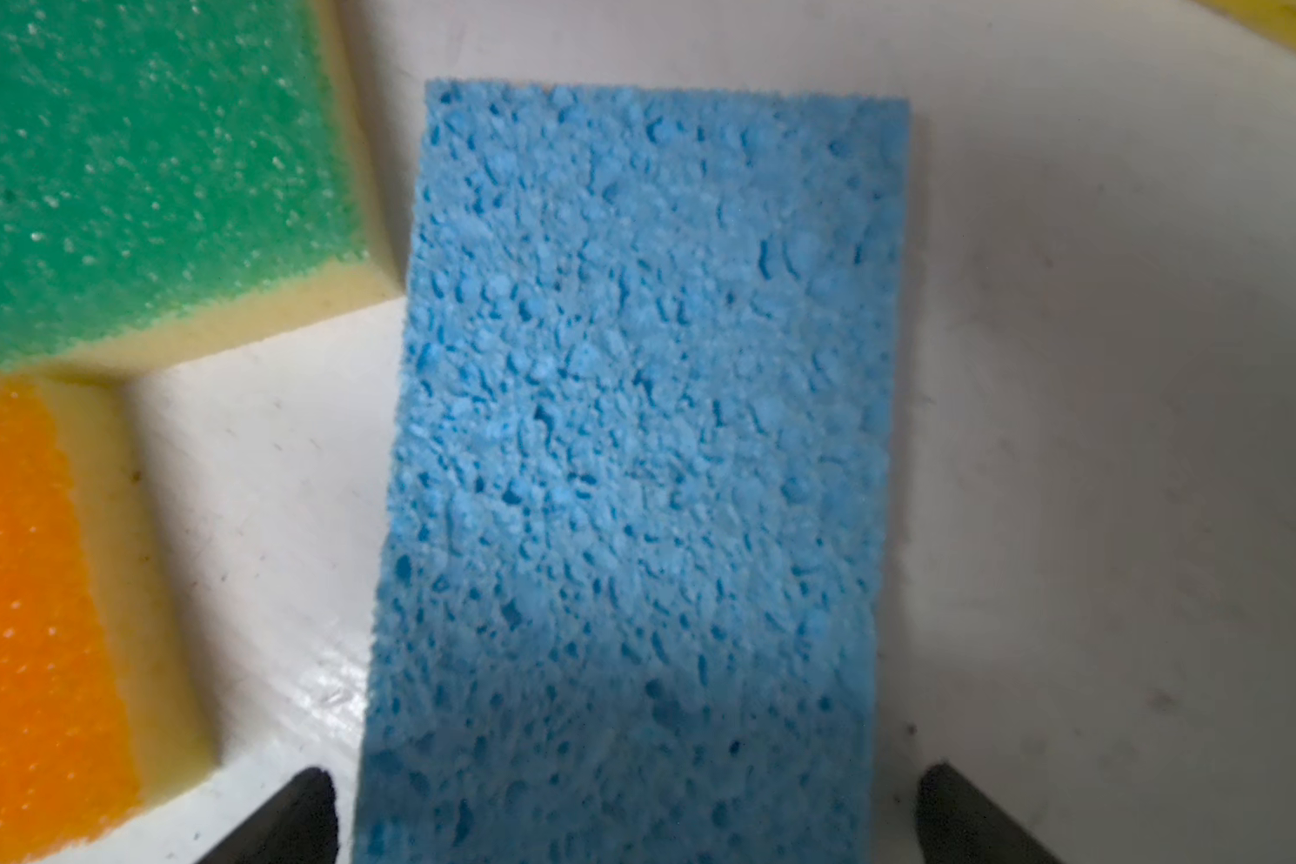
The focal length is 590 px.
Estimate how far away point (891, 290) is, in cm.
8.7
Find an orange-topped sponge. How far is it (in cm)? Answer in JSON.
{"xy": [1, 718], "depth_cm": 8.9}
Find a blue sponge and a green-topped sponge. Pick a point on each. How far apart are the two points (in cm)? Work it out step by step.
Blue sponge: at (622, 721), depth: about 8.8 cm
Green-topped sponge: at (83, 170), depth: about 9.2 cm
Difference across the image: about 11.6 cm
Depth difference = 9.2 - 8.8 = 0.4 cm
Straight-line distance = sqrt(difference across the image^2 + depth difference^2) = sqrt(11.6^2 + 0.4^2) = 11.6 cm
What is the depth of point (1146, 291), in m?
0.100
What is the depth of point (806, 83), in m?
0.106
